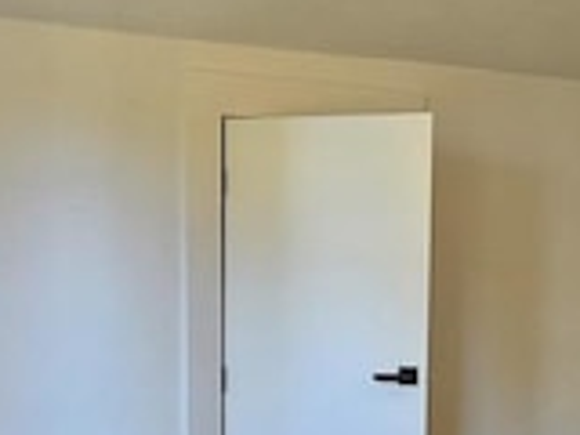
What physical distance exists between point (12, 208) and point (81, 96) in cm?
43

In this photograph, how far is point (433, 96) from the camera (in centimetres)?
418

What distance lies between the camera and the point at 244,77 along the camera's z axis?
365cm

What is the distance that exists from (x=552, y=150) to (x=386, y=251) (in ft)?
4.51

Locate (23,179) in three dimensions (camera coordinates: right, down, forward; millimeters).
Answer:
(-839, -110, 3202)

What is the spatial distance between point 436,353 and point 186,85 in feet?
5.04

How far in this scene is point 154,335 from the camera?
3438 mm

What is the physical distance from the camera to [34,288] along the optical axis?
3.21 meters

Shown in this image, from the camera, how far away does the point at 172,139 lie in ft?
11.4

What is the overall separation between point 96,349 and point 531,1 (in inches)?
82.4

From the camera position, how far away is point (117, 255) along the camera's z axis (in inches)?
133

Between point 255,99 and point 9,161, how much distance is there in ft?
3.05

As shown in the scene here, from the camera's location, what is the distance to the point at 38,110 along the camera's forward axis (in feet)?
10.6

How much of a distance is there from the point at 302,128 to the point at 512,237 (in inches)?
51.8

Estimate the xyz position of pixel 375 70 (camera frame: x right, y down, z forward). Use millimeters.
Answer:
(324, -549, 4008)

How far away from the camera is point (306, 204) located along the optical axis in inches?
139

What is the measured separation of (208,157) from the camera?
11.6 ft

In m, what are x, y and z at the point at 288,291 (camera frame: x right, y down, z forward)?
(-0.01, 0.27, 3.55)
